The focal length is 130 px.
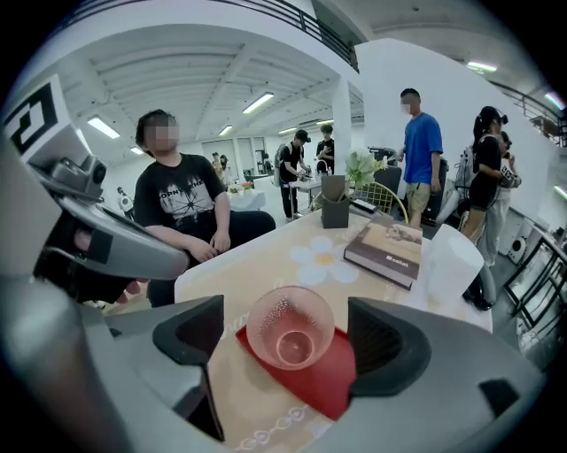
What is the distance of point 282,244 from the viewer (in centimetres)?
37.5

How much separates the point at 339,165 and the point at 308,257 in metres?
2.388

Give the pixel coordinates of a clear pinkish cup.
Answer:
(291, 326)

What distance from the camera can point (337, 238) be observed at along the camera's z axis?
371 mm

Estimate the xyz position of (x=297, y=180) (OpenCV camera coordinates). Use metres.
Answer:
(0.219, -0.808, 2.068)

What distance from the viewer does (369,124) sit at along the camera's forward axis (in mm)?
1953

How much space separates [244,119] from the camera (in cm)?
334.3

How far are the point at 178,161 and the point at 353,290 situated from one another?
2.940ft

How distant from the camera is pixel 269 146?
4.318 metres

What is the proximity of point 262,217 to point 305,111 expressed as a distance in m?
4.236

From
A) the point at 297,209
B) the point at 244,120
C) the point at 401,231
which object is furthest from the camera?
the point at 244,120

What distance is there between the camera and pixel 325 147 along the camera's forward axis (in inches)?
86.80

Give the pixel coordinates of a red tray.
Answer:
(330, 382)

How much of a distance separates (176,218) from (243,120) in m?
4.563

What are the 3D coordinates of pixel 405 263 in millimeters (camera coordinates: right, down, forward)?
(246, 65, 211)

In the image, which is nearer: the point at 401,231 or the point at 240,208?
the point at 401,231

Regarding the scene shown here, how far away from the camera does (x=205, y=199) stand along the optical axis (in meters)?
0.665

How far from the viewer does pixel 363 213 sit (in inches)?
24.20

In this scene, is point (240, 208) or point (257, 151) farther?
point (257, 151)
